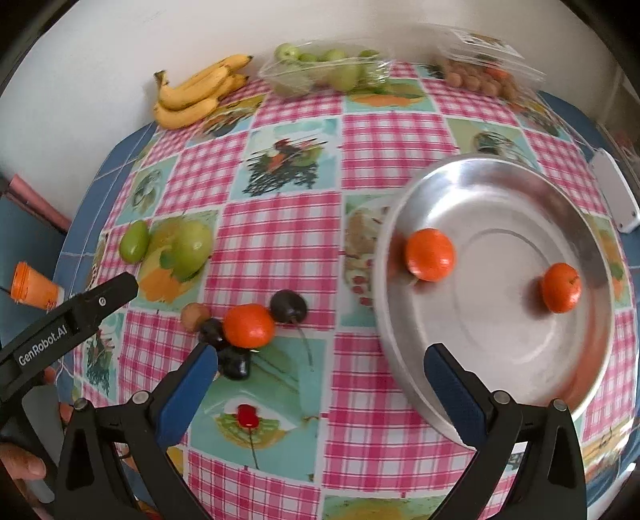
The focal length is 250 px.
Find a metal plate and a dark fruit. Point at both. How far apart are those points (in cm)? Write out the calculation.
Metal plate: pixel (510, 224), depth ≈ 17.0 cm
Dark fruit: pixel (287, 307), depth ≈ 16.7 cm
Gap across the image ≈ 20.7 cm
Depth gap = 17.0 - 16.7 = 0.3 cm
Total distance = √(gap across the image² + depth gap²) = √(20.7² + 0.3²) = 20.7 cm
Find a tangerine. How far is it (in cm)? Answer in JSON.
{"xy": [430, 251], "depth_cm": 15.0}
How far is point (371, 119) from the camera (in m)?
0.245
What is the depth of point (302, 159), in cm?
24.4
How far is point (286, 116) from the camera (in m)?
0.276
